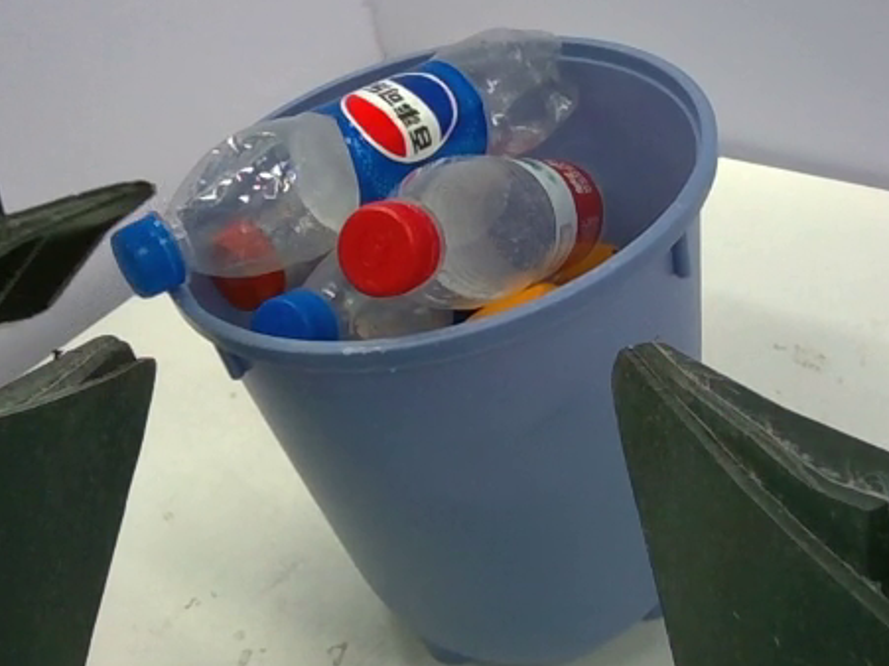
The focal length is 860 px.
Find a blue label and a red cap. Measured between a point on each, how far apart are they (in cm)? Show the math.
Blue label: pixel (410, 119), depth ≈ 36.8 cm
Red cap: pixel (387, 237), depth ≈ 27.8 cm
Difference in the image plane ≈ 5.3 cm
Depth difference = 36.8 − 27.8 = 9.0 cm
Total distance = √(difference in the image plane² + depth difference²) = √(5.3² + 9.0²) = 10.4 cm
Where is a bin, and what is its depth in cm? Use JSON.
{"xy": [446, 428], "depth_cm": 30.7}
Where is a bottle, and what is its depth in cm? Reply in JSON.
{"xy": [247, 221], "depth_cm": 33.6}
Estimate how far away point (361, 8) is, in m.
1.037
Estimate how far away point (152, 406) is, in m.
0.726
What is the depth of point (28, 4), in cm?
77.2
